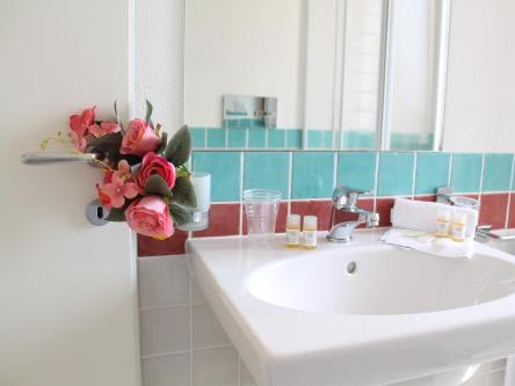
[request] narrower than 100 millimeters, the clear drinking glass @ (261, 213)?
A) No B) Yes
[reply] B
[request] Which has the bigger maximum extent, the clear drinking glass @ (261, 213) or the folded white towel @ (427, 216)?
A) the folded white towel B) the clear drinking glass
[reply] A
[request] wondering how long the small toiletry bottle @ (310, 232) is
A) 59 millimeters B) 32 millimeters
[reply] A
[request] Judging by the image, how wide do you think the small toiletry bottle @ (310, 232) is?
A) 27 millimeters B) 14 millimeters C) 53 millimeters D) 102 millimeters
[reply] A
